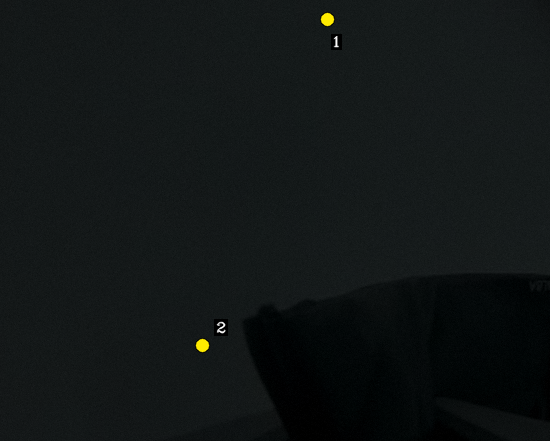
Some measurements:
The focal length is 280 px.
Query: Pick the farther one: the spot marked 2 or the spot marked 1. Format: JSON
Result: {"result": "spot marked 1"}
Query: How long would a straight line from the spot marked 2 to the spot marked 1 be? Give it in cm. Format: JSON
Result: {"result_cm": 61.0}
